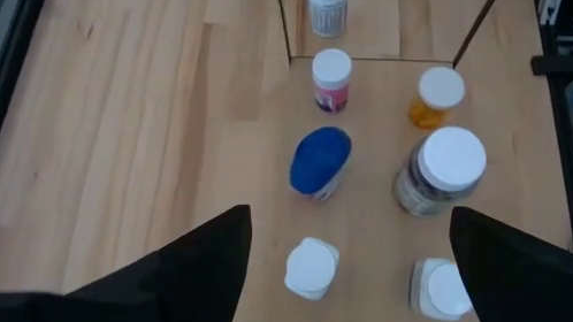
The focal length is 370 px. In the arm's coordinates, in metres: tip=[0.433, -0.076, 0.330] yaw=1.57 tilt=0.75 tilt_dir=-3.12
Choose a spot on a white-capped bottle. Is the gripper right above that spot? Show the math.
White-capped bottle: pixel (312, 263)
Spot straight below the gripper: (340, 294)
Offset right in the image ≈ -0.025 m
Offset up in the image ≈ 0.018 m
Image right, in the arm's axes = (cos(yaw), sin(yaw)) = (cos(1.57), sin(1.57)) = (0.001, 1.000)
Image up, in the arm's axes = (-sin(yaw), cos(yaw)) = (-1.000, 0.001)
Move = offset right · image right + offset up · image up = -0.025 · (0.001, 1.000) + 0.018 · (-1.000, 0.001) = (-0.018, -0.025) m
New position = tip + move = (0.433, -0.076) + (-0.018, -0.025) = (0.415, -0.101) m
Length of the move = √((-0.018)² + (-0.025)²) = 0.031 m
Lined up (within 0.02 m)? 0.031 ≥ 0.02, so no
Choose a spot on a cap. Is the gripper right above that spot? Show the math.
Cap: pixel (440, 83)
Spot straight below the gripper: (340, 294)
Offset right in the image ≈ 0.101 m
Offset up in the image ≈ 0.194 m
Image right, in the arm's axes = (cos(yaw), sin(yaw)) = (cos(1.57), sin(1.57)) = (0.001, 1.000)
Image up, in the arm's axes = (-sin(yaw), cos(yaw)) = (-1.000, 0.001)
Move = offset right · image right + offset up · image up = 0.101 · (0.001, 1.000) + 0.194 · (-1.000, 0.001) = (-0.194, 0.101) m
New position = tip + move = (0.433, -0.076) + (-0.194, 0.101) = (0.239, 0.025) m
Length of the move = √((-0.194)² + 0.101²) = 0.219 m
Lined up (within 0.02 m)? 0.219 ≥ 0.02, so no
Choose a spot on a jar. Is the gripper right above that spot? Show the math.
Jar: pixel (440, 175)
Spot straight below the gripper: (340, 294)
Offset right in the image ≈ 0.077 m
Offset up in the image ≈ 0.080 m
Image right, in the arm's axes = (cos(yaw), sin(yaw)) = (cos(1.57), sin(1.57)) = (0.001, 1.000)
Image up, in the arm's axes = (-sin(yaw), cos(yaw)) = (-1.000, 0.001)
Move = offset right · image right + offset up · image up = 0.077 · (0.001, 1.000) + 0.080 · (-1.000, 0.001) = (-0.080, 0.077) m
New position = tip + move = (0.433, -0.076) + (-0.080, 0.077) = (0.353, 0.001) m
Length of the move = √((-0.080)² + 0.077²) = 0.111 m
Lined up (within 0.02 m)? 0.111 ≥ 0.02, so no
